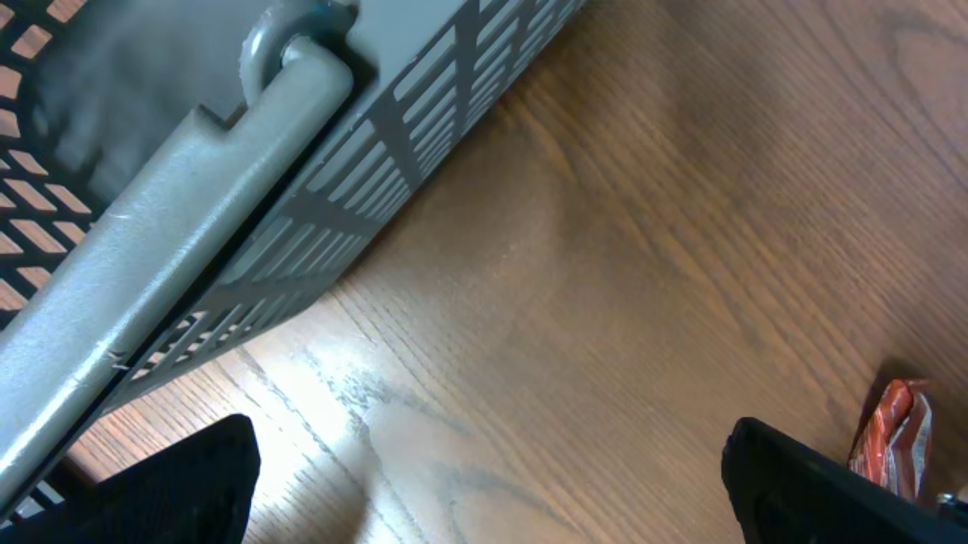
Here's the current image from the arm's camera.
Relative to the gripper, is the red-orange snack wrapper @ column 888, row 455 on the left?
no
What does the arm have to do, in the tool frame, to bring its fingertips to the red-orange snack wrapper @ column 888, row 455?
right: 27.0 centimeters, down: 18.2 centimeters and forward: 16.9 centimeters
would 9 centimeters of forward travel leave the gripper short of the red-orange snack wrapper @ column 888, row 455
yes
